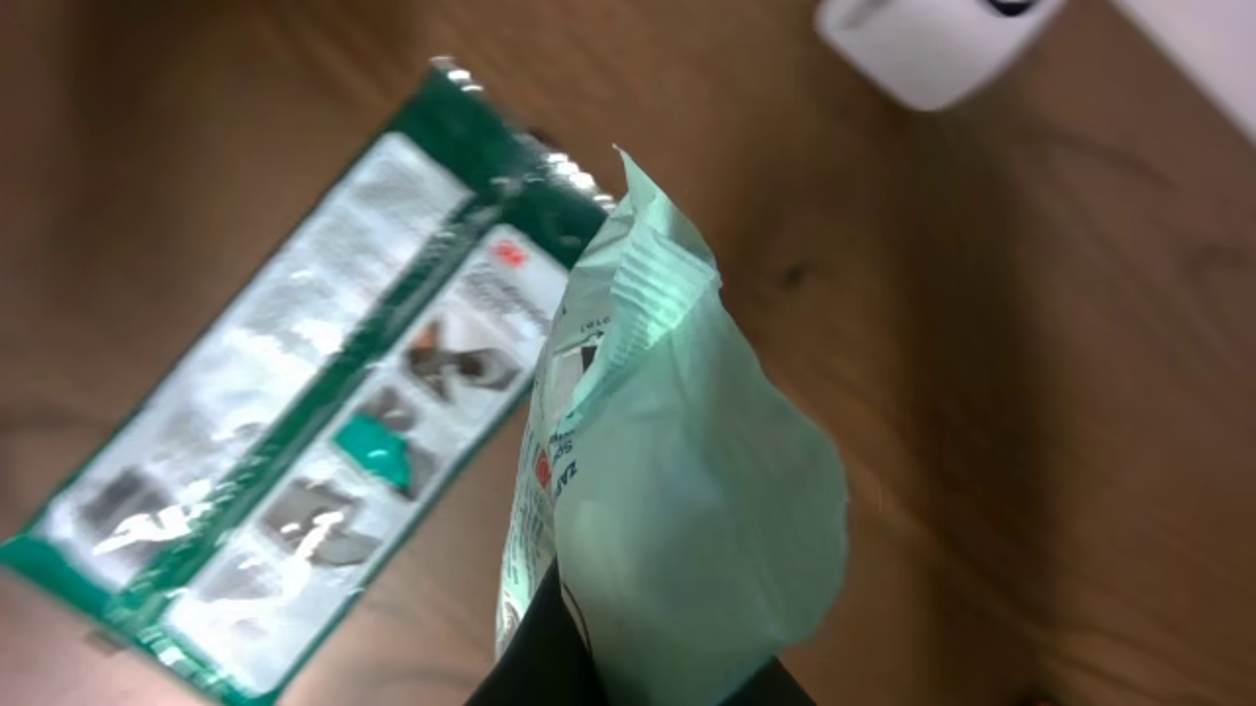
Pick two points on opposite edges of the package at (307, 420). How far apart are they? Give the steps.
Real size ≈ 31.0 cm
Edge pixels: (123, 640), (540, 145)
Apparent size = sqrt((540 - 123)^2 + (640 - 145)^2) = 647 px
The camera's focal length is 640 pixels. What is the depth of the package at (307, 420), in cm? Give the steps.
Distance = focal length * real size / apparent size = 640 * 31.0 / 647 = 30.7 cm
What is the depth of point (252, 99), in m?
0.306
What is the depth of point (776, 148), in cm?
35.2
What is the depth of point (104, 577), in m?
0.292
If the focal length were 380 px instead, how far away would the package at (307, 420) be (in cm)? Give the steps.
Distance = focal length * real size / apparent size = 380 * 31.0 / 647 = 18.2 cm
